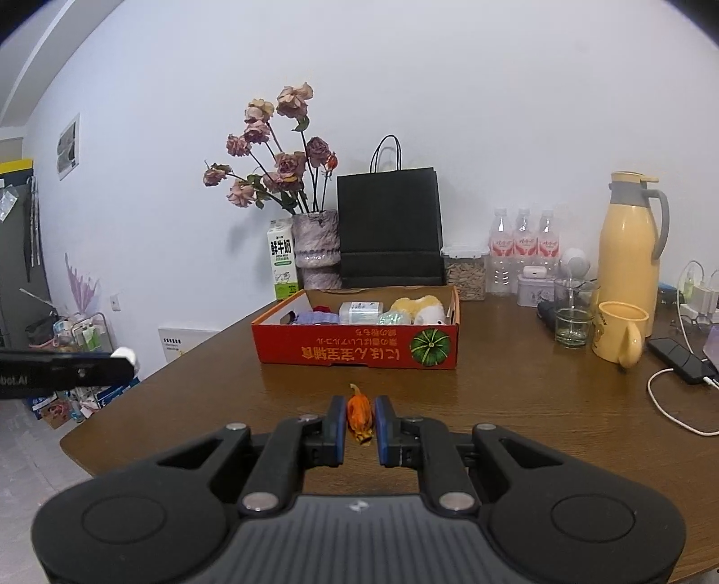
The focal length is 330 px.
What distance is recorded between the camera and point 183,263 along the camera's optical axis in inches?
46.77

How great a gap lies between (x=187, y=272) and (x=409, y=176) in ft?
3.076

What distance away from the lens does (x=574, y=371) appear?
422 millimetres

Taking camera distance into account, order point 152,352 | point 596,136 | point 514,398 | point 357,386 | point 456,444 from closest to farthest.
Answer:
point 456,444, point 514,398, point 357,386, point 596,136, point 152,352

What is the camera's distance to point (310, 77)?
2.604 ft

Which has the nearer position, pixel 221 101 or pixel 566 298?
pixel 566 298

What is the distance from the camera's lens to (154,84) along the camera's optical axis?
3.106 ft

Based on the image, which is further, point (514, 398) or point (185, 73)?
point (185, 73)

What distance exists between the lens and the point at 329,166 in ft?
2.220

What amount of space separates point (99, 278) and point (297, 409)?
1.748m

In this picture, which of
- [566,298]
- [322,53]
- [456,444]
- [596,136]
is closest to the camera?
[456,444]

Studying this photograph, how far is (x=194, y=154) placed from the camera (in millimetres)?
1005

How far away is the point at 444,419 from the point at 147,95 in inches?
64.00

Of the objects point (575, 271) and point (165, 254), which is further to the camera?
point (165, 254)

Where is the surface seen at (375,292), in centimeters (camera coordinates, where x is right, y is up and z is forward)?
(2.9, 6.7, 70.0)

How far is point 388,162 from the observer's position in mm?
825

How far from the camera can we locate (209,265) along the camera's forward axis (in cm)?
114.7

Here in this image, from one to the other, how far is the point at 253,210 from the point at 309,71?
0.487m

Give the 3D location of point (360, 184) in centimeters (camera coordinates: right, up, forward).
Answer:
(-0.1, 34.5, 77.6)

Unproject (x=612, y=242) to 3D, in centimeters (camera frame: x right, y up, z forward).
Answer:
(46.3, 15.1, 47.6)

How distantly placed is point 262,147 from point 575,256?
95.8 centimetres

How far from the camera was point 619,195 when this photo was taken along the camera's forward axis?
1.491ft

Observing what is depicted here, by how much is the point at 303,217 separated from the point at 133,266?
3.403 ft
